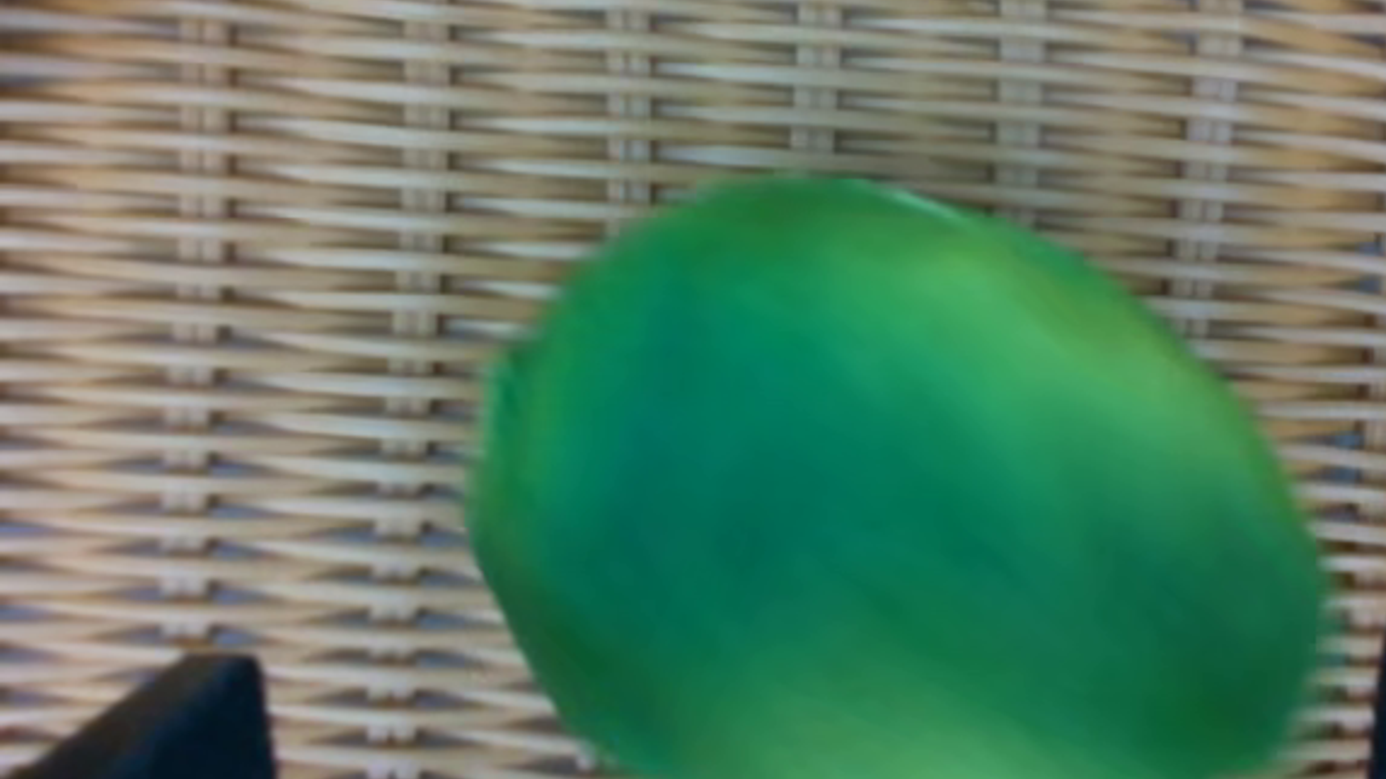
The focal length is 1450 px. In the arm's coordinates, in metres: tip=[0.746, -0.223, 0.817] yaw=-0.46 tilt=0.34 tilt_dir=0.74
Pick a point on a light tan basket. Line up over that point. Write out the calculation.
Light tan basket: pixel (366, 114)
Where the gripper would land: (734, 525)
Error right in the picture ≈ -0.046 m
Error up in the picture ≈ 0.054 m
Picture right, in the arm's axes = (cos(yaw), sin(yaw)) = (cos(-0.46), sin(-0.46)) = (0.896, -0.444)
Picture up, in the arm's axes = (-sin(yaw), cos(yaw)) = (0.444, 0.896)
Move = error right × picture right + error up × picture up = -0.046 × (0.896, -0.444) + 0.054 × (0.444, 0.896) = (-0.017, 0.069) m
New position = tip + move = (0.746, -0.223) + (-0.017, 0.069) = (0.729, -0.154) m
Distance to move = √((-0.017)² + 0.069²) = 0.071 m
Already lined up (within 0.02 m)? 0.071 ≥ 0.02, so no
